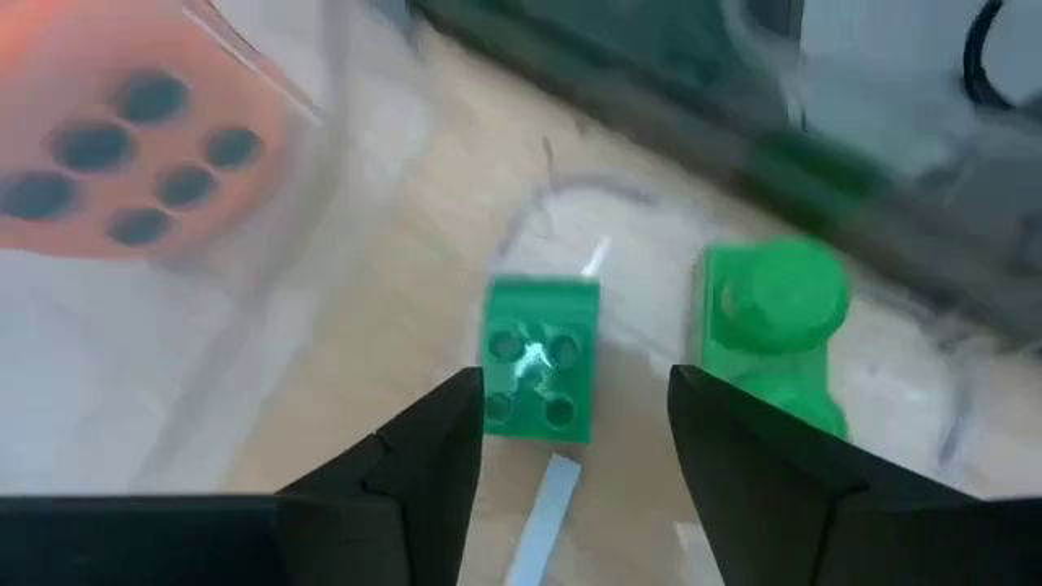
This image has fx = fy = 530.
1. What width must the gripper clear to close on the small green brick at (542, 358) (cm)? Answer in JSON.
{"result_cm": 3}
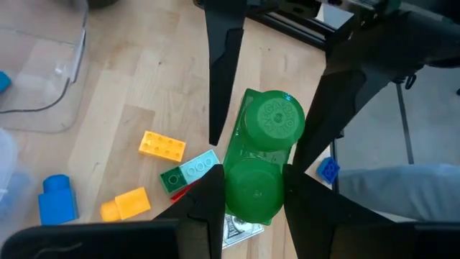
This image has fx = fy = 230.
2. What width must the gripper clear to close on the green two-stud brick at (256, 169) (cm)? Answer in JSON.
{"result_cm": 3}
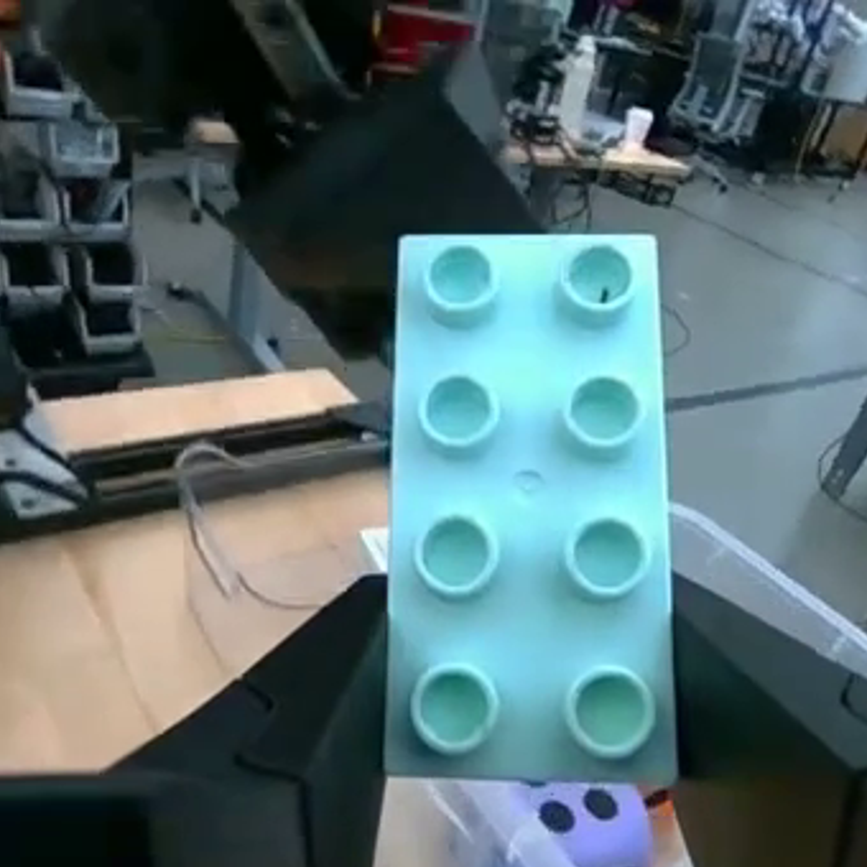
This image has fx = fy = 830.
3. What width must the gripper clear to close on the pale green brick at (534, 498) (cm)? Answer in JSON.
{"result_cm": 3}
